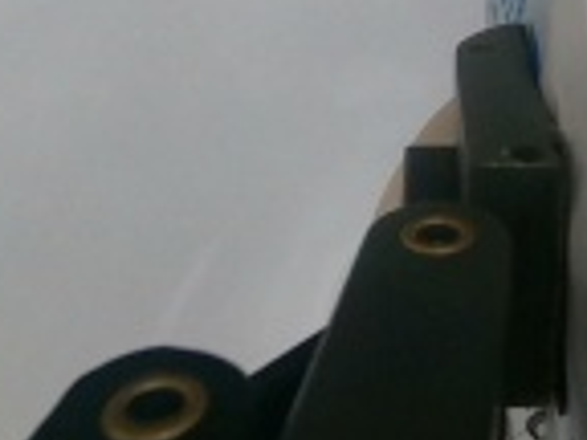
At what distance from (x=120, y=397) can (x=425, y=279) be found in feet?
0.081

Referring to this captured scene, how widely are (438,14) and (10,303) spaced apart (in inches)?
5.34

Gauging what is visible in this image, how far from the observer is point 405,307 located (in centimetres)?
7.0

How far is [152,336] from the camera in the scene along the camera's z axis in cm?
22.6

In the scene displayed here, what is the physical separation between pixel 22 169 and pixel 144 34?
0.154 feet

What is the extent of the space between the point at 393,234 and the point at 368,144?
164mm

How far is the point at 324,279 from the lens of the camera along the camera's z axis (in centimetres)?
23.1

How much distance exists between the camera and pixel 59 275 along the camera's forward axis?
229 millimetres

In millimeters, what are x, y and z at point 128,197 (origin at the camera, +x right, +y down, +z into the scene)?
(-40, -6, 235)

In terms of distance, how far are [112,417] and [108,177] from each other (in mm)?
174

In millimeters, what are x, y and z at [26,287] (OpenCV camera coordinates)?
(-61, 15, 228)

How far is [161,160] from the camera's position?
0.238m

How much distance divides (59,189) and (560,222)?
0.171 metres

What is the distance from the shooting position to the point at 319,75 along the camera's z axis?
247mm

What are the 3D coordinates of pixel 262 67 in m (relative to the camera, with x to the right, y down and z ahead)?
(-0.008, -0.042, 0.247)

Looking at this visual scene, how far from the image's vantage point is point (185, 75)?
245mm

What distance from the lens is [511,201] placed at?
0.280 ft

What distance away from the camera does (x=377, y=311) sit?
0.230 feet
